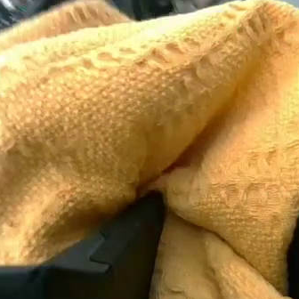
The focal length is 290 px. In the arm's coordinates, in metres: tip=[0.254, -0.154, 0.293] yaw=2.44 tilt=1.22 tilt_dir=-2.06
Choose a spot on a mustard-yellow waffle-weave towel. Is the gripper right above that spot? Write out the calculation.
Mustard-yellow waffle-weave towel: pixel (192, 142)
Going straight down, the gripper lands at: (210, 208)
Gap right in the picture ≈ 0.008 m (measured in the arm's xy plane; from this camera angle, the point appears left of the landing spot)
Gap up in the picture ≈ 0.006 m
Picture right, in the arm's axes = (cos(yaw), sin(yaw)) = (cos(2.44), sin(2.44)) = (-0.764, 0.645)
Picture up, in the arm's axes = (-sin(yaw), cos(yaw)) = (-0.645, -0.764)
Move = gap right × picture right + gap up × picture up = 0.008 × (-0.764, 0.645) + 0.006 × (-0.645, -0.764) = (-0.010, 0.001) m
New position = tip + move = (0.254, -0.154) + (-0.010, 0.001) = (0.244, -0.153) m
Distance to move = √((-0.010)² + 0.001²) = 0.010 m
Lined up (within 0.02 m)? 0.010 < 0.02, so yes
